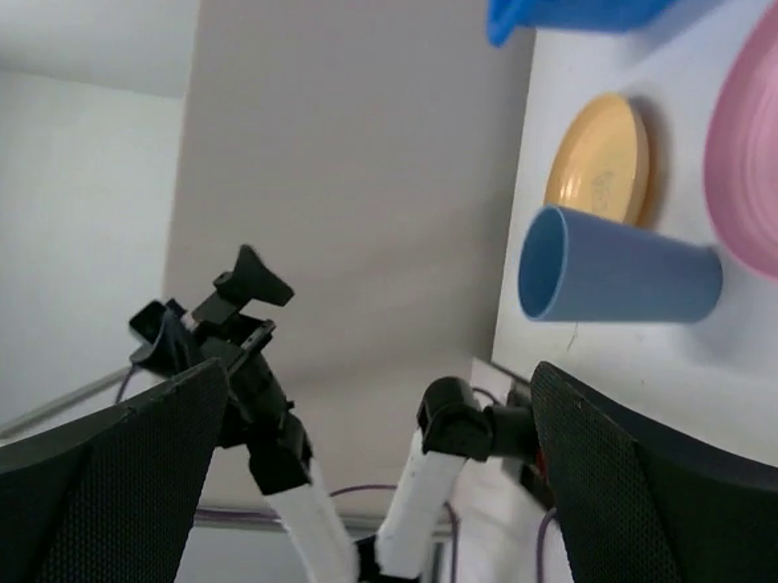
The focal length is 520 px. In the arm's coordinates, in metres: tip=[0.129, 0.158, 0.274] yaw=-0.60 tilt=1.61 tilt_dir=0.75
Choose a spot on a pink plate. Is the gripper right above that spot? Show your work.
Pink plate: at (760, 134)
Spot straight below the gripper: right of the picture
Offset right in the picture: about 0.033 m (measured in the arm's xy plane; from this camera angle, the point appears left of the landing spot)
Offset up in the picture: about 0.237 m
Picture right, in the arm's axes = (cos(yaw), sin(yaw)) = (cos(-0.60), sin(-0.60)) = (0.825, -0.565)
Picture up, in the arm's axes = (-sin(yaw), cos(yaw)) = (0.565, 0.825)
Move = offset right * picture right + offset up * picture up = 0.033 * (0.825, -0.565) + 0.237 * (0.565, 0.825) = (0.161, 0.177) m
New position = tip + move = (0.129, 0.158) + (0.161, 0.177) = (0.290, 0.335) m
Distance to move = sqrt(0.161^2 + 0.177^2) = 0.239 m
Lined up (within 0.02 m)? 0.239 >= 0.02, so no
